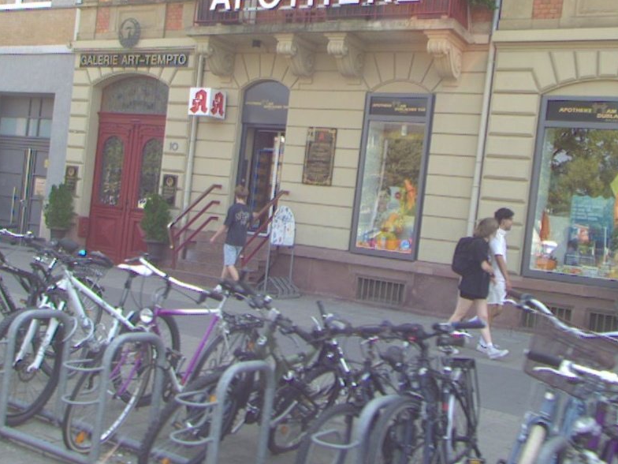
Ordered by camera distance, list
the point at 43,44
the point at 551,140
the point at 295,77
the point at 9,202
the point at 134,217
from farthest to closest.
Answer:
1. the point at 9,202
2. the point at 43,44
3. the point at 134,217
4. the point at 295,77
5. the point at 551,140

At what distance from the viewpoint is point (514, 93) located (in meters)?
12.5

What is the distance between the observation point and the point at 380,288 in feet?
45.1

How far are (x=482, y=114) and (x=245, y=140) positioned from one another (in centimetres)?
470

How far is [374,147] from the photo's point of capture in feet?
46.2

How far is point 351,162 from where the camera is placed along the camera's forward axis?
13.9 meters

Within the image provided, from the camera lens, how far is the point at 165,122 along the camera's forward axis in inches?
638

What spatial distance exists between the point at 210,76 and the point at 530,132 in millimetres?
6407

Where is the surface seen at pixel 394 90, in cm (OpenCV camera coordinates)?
(147, -236, 1363)

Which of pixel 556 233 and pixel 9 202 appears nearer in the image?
pixel 556 233

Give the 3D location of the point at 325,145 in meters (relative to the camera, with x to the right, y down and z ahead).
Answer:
(0.28, -1.50, 14.13)

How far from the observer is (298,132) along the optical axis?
14.5 metres

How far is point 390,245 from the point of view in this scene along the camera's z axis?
1381 centimetres

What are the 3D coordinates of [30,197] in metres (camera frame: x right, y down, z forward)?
(-6.79, -0.81, 18.65)

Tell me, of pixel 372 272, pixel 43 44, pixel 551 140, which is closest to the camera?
pixel 551 140

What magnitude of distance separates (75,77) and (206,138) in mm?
3796

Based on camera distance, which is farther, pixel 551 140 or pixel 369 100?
pixel 369 100

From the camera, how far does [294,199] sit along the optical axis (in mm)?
14438

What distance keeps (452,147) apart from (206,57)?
4.90 meters

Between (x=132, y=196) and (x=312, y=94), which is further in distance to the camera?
(x=132, y=196)

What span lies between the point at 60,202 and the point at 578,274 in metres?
10.6

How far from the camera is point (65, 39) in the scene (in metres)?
17.5

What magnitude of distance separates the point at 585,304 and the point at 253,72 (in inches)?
285
